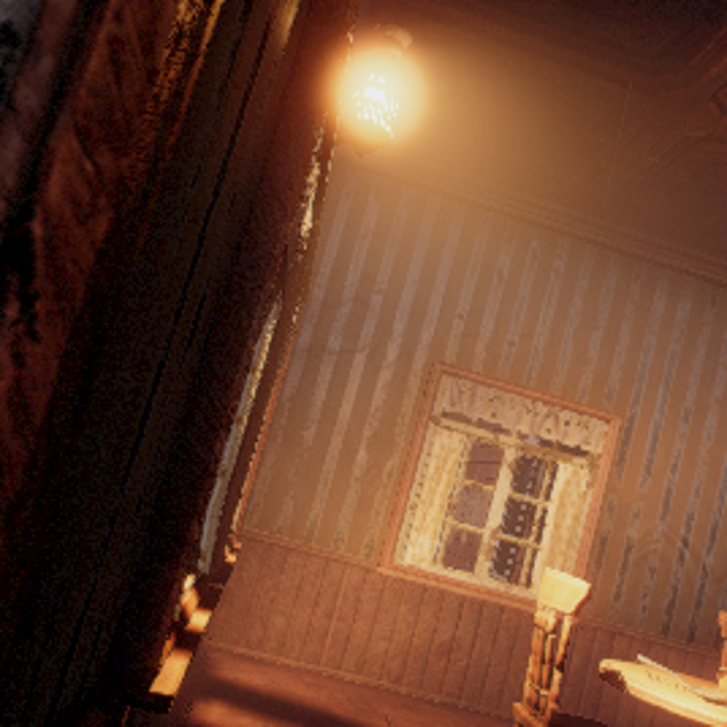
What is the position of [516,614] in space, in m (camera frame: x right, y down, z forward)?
(1.18, 1.92, 6.51)

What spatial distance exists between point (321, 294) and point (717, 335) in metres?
3.26

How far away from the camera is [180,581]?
1.84 meters

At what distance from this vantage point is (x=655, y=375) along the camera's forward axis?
6886mm

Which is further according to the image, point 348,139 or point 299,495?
point 299,495

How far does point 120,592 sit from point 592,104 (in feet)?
14.7

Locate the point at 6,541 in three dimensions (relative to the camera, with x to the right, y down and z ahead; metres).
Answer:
(-0.18, 0.09, 0.46)

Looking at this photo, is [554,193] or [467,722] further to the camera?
[554,193]

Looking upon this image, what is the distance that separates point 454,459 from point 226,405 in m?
4.86

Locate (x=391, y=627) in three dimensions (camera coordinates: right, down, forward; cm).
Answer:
(23, 197, 642)

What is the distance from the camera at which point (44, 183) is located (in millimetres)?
443

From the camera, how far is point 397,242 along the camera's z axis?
22.4 ft

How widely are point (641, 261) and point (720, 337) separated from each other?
0.91 meters

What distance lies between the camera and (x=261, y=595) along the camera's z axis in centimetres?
636

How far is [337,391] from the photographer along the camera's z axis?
21.8 feet

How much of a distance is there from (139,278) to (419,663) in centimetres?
591

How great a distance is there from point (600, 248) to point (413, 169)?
165 centimetres

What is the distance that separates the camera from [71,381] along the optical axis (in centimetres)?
50

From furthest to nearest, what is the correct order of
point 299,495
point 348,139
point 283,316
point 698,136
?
point 299,495 > point 698,136 > point 348,139 > point 283,316

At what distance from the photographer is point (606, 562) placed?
21.9 feet

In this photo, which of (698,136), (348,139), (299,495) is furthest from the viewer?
(299,495)

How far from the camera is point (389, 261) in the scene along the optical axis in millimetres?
6792

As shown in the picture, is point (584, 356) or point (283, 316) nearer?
point (283, 316)
